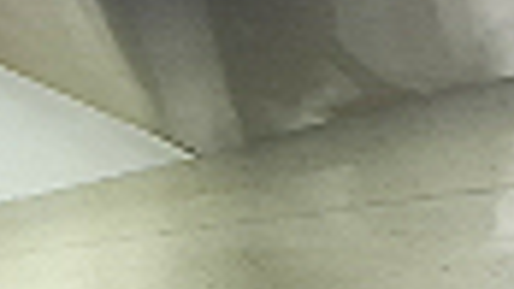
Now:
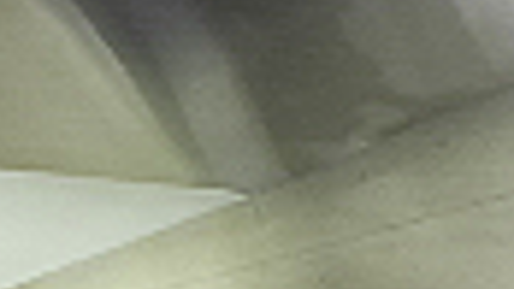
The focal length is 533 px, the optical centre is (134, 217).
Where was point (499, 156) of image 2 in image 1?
[428, 159]
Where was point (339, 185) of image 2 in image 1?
[280, 164]
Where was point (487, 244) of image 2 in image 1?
[399, 241]
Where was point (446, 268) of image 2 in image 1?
[357, 257]
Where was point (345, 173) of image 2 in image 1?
[288, 153]
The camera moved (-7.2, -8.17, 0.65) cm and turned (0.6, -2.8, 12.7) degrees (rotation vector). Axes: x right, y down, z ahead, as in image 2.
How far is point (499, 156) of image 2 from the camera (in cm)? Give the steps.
Same point in image 1: (428, 159)
Lens distortion: small
Corrected for the turn = (428, 159) rotated by (-0.6, 2.8, -12.7) degrees = (442, 95)
Parallax in y = 95 - 156 = -61 px
Pixels from centre = 95 - 217 = -122 px
Depth = (focal length × move down - pixels from centre × move ahead) / parallax = (533 × (-8.17) - (-122) × 0.65) / (-61) = (-4354.61 - (-79.3)) / (-61) = -4275.31 / (-61) = 70.1 cm
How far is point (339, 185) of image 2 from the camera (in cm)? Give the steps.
Same point in image 1: (280, 164)
Lens distortion: small
Corrected for the turn = (280, 164) rotated by (-0.6, 2.8, -12.7) degrees = (293, 135)
Parallax in y = 135 - 185 = -50 px
Pixels from centre = 135 - 217 = -82 px
Depth = (focal length × move down - pixels from centre × move ahead) / parallax = (533 × (-8.17) - (-82) × 0.65) / (-50) = (-4354.61 - (-53.3)) / (-50) = -4301.31 / (-50) = 86.0 cm
